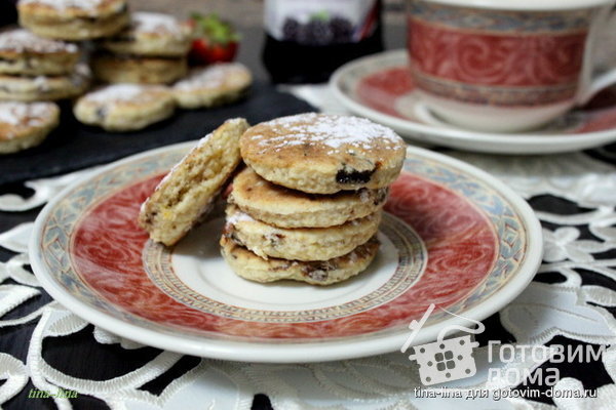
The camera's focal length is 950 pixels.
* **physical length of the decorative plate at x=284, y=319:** 17.2 centimetres.
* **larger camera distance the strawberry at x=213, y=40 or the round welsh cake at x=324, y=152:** The strawberry.
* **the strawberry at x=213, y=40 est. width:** 3.1 centimetres.
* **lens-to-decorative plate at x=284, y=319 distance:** 29.9 centimetres.
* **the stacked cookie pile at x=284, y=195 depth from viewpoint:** 32.0 centimetres.
